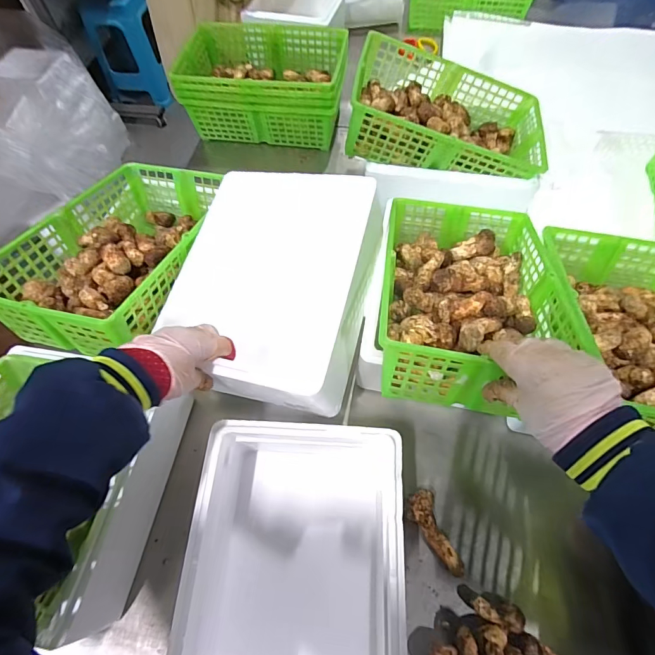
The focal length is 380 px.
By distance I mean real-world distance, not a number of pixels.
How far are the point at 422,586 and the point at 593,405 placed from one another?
0.337 m

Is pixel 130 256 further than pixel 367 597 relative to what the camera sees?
Yes

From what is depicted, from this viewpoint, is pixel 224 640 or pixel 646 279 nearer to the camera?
pixel 224 640

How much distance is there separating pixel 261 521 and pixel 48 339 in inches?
14.49

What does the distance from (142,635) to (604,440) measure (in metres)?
0.554

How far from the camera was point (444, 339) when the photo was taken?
1.457 ft

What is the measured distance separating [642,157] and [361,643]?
3.149ft

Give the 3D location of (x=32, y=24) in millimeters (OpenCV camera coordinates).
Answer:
(-1293, -1329, 1679)

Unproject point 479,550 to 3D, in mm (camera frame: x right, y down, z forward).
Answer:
(200, 294, 506)

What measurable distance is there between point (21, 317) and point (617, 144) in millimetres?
1045

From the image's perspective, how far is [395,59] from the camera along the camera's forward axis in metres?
0.696

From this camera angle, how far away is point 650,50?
3.055ft

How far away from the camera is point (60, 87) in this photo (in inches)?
67.28

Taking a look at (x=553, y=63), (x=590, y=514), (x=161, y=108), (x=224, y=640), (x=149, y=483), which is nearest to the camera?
(x=590, y=514)

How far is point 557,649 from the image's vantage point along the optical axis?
1.655 ft

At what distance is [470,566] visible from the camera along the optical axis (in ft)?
1.632

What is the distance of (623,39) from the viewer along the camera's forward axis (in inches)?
37.56

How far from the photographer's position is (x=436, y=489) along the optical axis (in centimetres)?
54.0

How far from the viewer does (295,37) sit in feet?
2.789

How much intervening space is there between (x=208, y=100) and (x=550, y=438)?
0.867m

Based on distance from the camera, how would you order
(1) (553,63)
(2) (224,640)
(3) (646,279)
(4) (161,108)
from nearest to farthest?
(2) (224,640) < (3) (646,279) < (1) (553,63) < (4) (161,108)

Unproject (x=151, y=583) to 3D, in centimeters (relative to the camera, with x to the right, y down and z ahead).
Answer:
(-22.8, 33.0, 49.4)

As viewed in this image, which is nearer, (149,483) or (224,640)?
(224,640)
